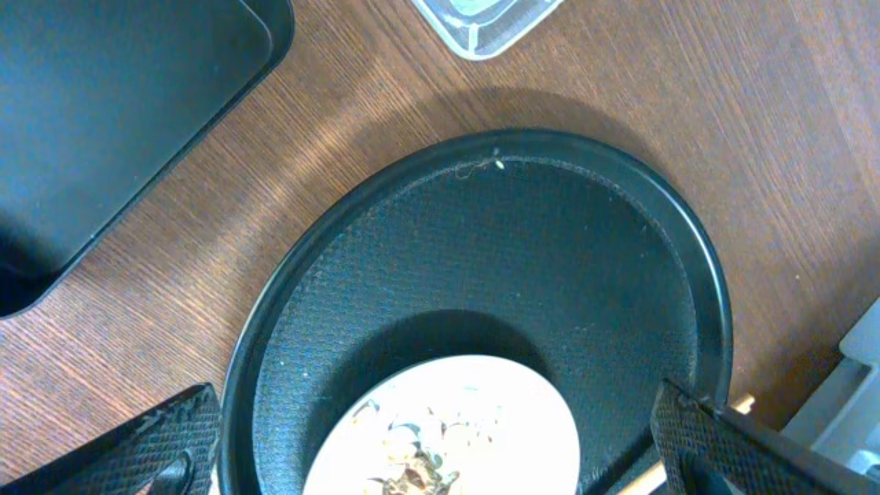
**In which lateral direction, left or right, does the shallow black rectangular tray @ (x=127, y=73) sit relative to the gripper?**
Left.

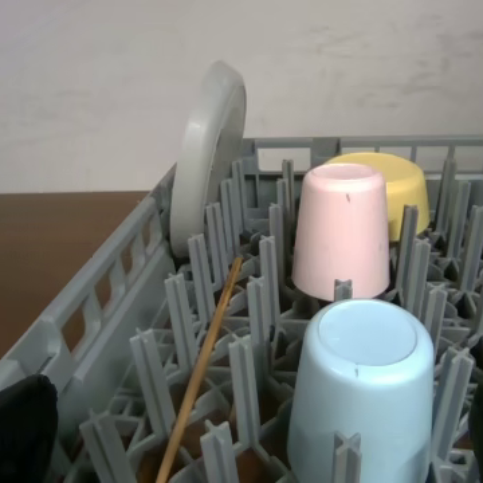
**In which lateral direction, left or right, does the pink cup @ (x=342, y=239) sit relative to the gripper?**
Right.

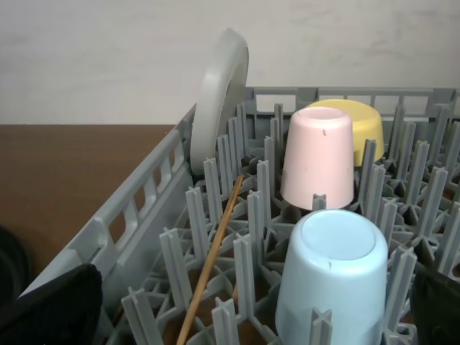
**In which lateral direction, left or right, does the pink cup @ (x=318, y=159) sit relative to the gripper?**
Right.

